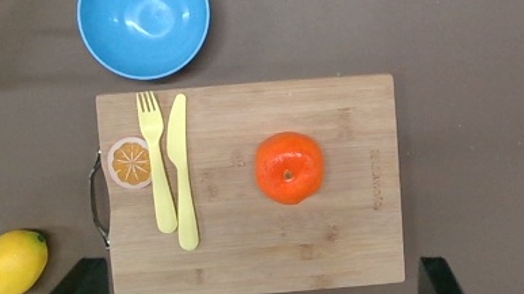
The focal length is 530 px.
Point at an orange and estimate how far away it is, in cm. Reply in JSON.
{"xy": [289, 159], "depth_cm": 52.5}
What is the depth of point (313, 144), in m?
0.55
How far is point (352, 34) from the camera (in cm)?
59.4
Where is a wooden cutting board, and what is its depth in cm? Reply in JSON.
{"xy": [337, 240], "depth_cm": 58.8}
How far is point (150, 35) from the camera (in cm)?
57.4
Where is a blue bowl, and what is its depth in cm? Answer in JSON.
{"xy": [141, 3], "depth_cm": 57.1}
